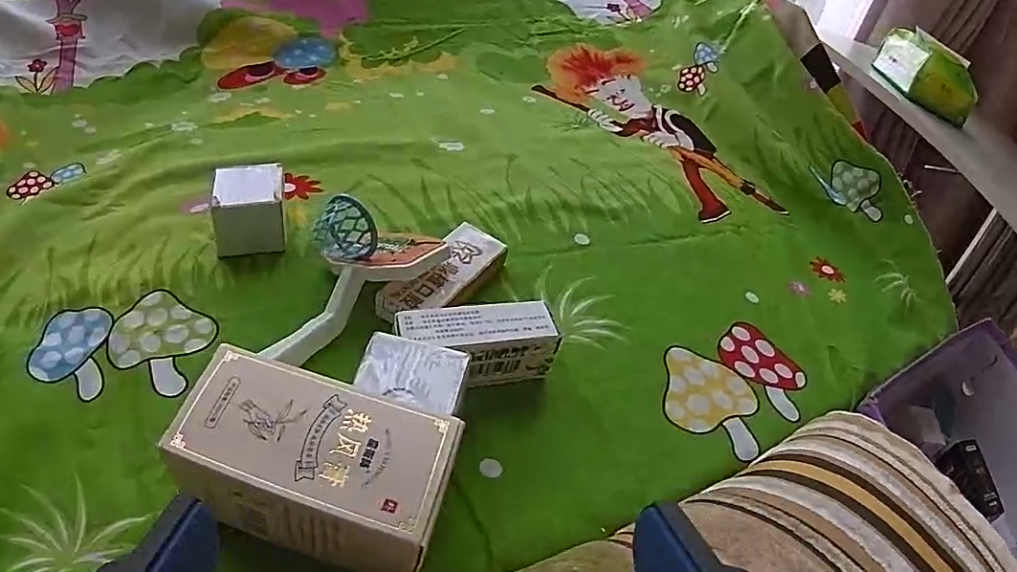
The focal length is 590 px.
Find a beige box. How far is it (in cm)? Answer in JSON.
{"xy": [328, 471], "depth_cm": 18.8}
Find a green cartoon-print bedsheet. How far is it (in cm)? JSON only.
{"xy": [4, 160], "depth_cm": 34.7}
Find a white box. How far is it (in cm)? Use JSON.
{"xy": [509, 341], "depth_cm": 25.6}
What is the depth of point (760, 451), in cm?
27.0
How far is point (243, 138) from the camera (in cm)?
40.5
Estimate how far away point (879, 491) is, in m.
0.18
